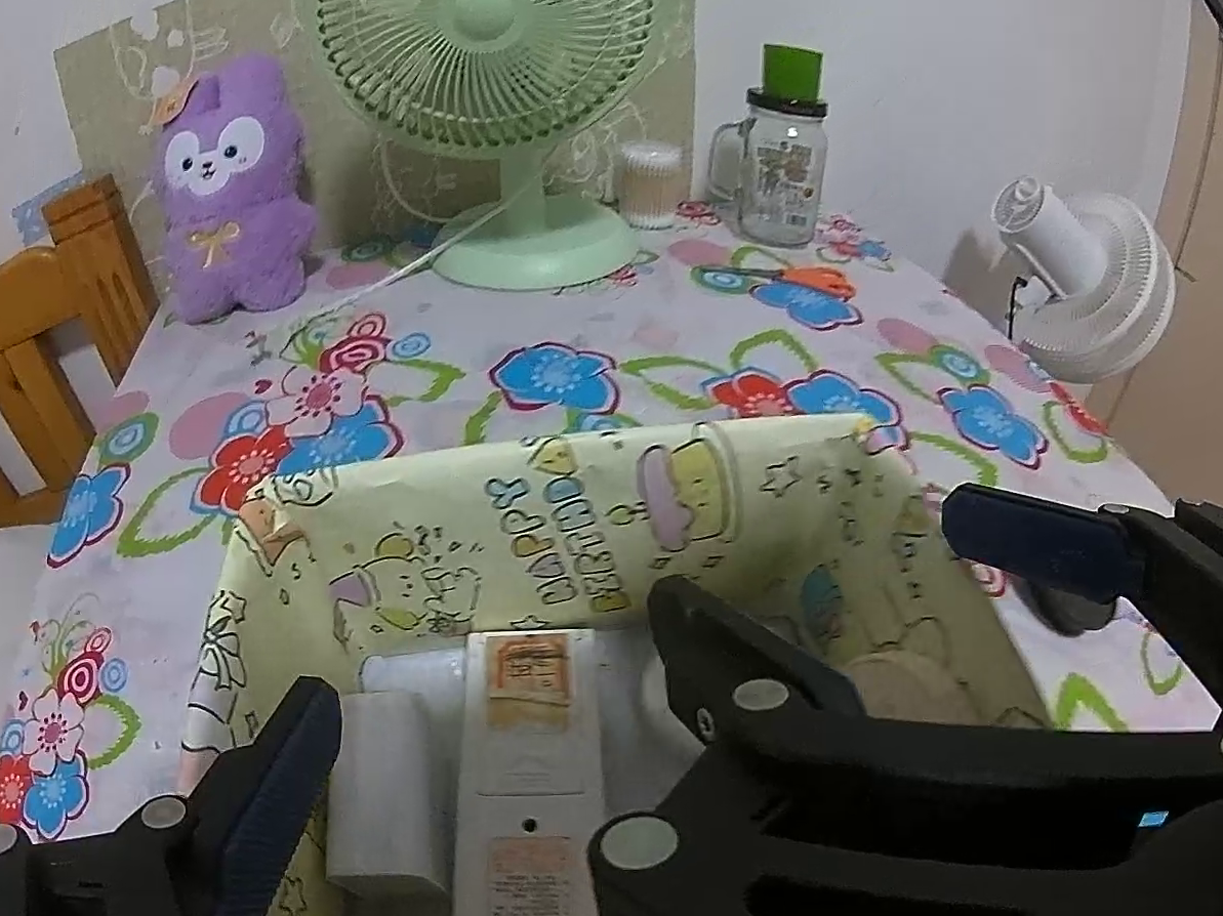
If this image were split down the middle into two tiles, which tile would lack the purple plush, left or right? right
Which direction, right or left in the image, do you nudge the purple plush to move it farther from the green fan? left
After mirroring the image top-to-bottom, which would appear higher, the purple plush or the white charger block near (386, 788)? the white charger block
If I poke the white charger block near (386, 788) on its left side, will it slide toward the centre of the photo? yes
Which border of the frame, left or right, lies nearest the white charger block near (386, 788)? left
